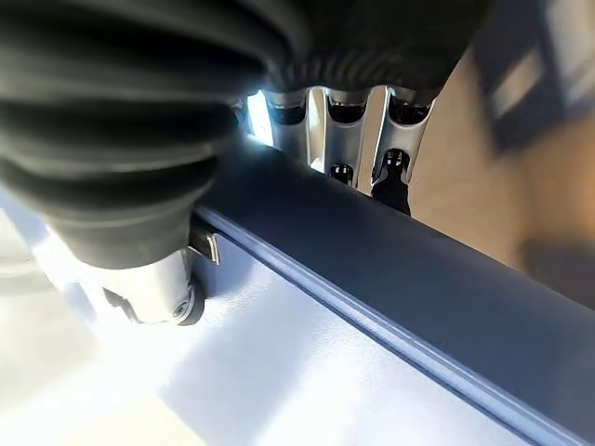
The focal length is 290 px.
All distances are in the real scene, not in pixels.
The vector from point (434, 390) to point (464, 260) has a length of 42 millimetres.
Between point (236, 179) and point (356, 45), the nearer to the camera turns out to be point (356, 45).
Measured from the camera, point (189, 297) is 112 millimetres away.
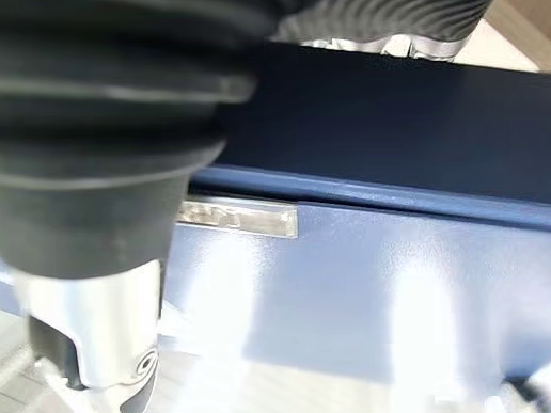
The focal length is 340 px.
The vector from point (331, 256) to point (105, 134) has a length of 88 millimetres.
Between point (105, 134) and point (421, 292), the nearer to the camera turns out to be point (105, 134).
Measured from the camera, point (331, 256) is 123 millimetres away.
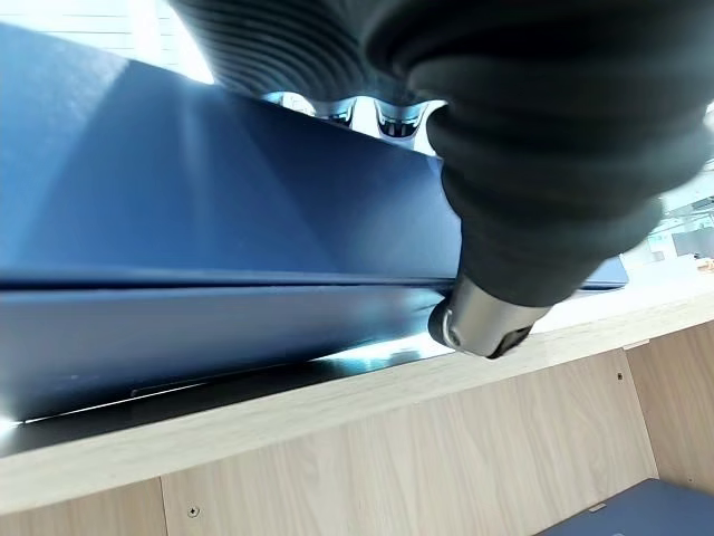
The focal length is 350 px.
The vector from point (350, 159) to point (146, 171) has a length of 49 millimetres.
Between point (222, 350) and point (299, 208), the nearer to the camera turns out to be point (299, 208).
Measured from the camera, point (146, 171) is 60 millimetres away.
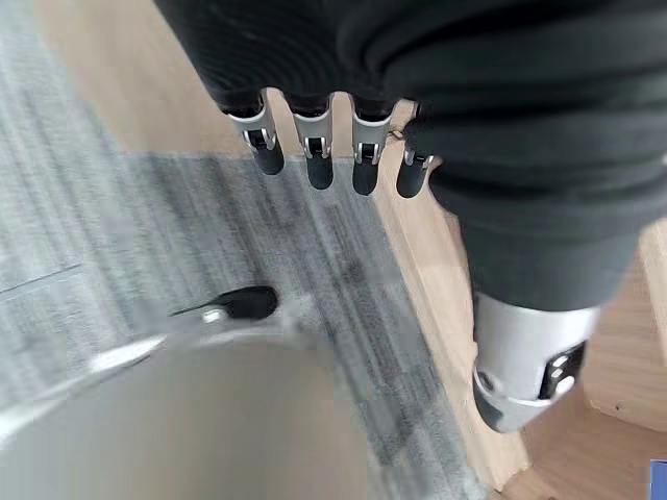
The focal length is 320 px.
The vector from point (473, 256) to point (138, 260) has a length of 576 millimetres.
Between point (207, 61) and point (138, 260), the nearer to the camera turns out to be point (207, 61).
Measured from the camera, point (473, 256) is 71 millimetres away.
